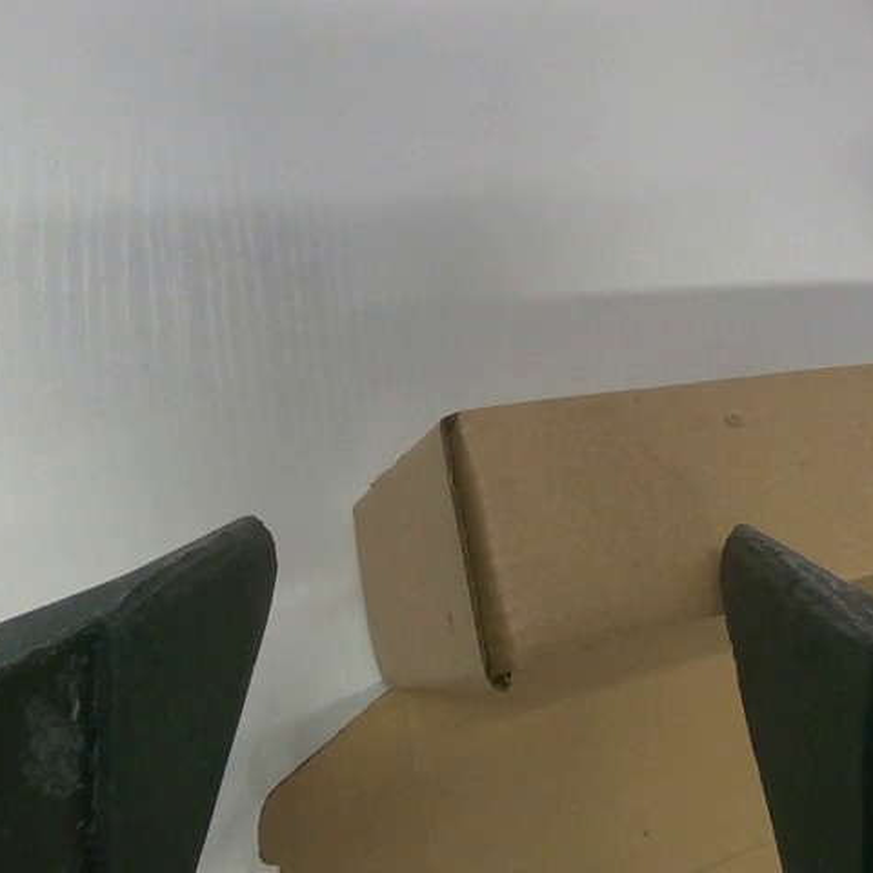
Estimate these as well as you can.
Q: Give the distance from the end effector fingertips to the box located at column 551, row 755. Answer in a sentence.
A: The separation between the fingertips and the box located at column 551, row 755 measures 12.5 cm.
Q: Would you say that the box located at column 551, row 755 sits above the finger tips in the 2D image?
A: No.
